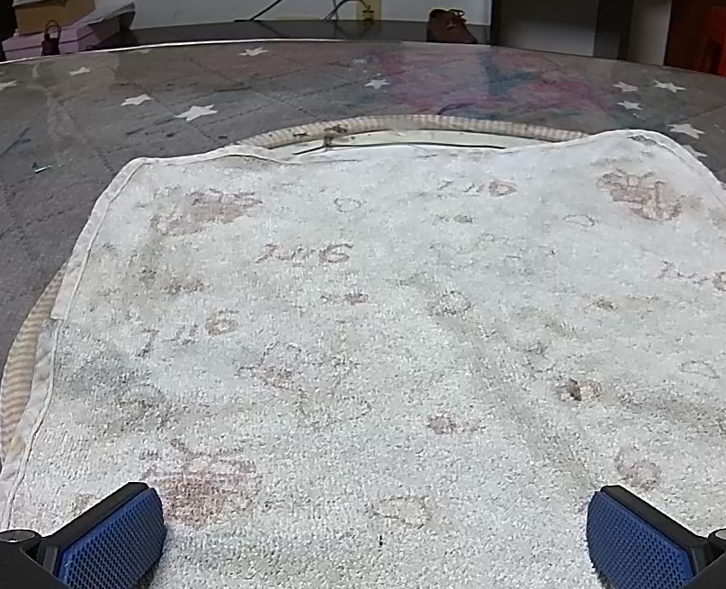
Tell me the distance between the camera and the surface at (672,489). Report lengths in centimeters. Use a full sentence. Answer: From the look of it, the surface at (672,489) is 15.6 cm from the camera.
Tell me the distance between the camera and the surface at (392,298). Report lengths in centimeters. Use a full sentence. Answer: From the look of it, the surface at (392,298) is 22.8 cm from the camera.
Tell me the distance between the camera and the surface at (488,306). Report lengths in centimeters. Use a full sentence. Answer: From the look of it, the surface at (488,306) is 22.3 cm from the camera.
Tell me the distance between the camera and the surface at (361,53). Report lengths in centimeters. Use a full sentence. Answer: From the look of it, the surface at (361,53) is 48.7 cm from the camera.
Tell me the distance between the camera and the surface at (391,450). Report lengths in centimeters. Use a full sentence. Answer: From the look of it, the surface at (391,450) is 17.1 cm from the camera.
Tell me the distance between the camera and the surface at (93,379). Report lengths in centimeters. Use a full sentence. Answer: From the look of it, the surface at (93,379) is 19.2 cm from the camera.
I need the actual distance from the surface at (93,379) to the surface at (392,298), not the on-screen one. Report lengths in centimeters. Use a full sentence. Answer: distance from the surface at (93,379) to the surface at (392,298) is roughly 10.2 cm
Camera-to-surface at (10,51) range? Report lengths in centimeters. Use a full sentence. Answer: From the lens, the surface at (10,51) is about 195.2 cm away.
